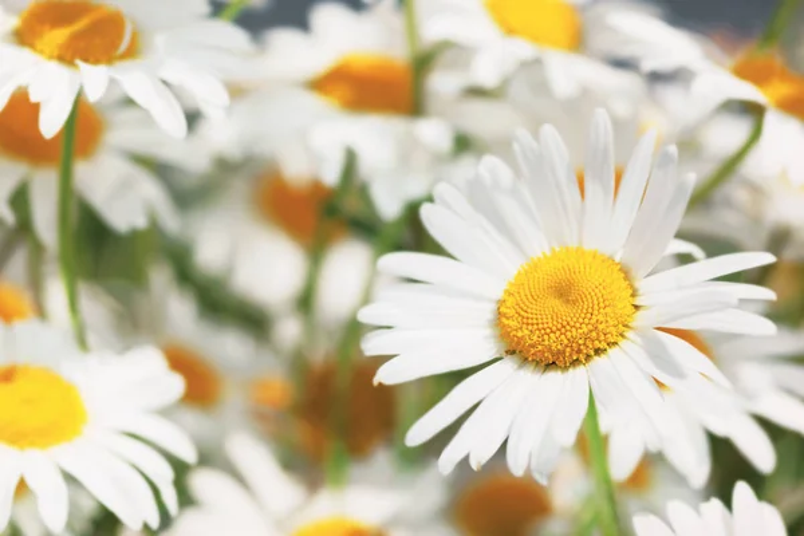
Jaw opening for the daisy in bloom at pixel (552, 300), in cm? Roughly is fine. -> ~4 cm
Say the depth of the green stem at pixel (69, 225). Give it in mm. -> ~229 mm
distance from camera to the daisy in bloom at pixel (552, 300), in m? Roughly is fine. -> ~0.20 m
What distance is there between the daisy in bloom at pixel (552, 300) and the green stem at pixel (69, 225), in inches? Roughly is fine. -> ~3 in
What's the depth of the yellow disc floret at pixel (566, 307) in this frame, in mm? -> ~202 mm
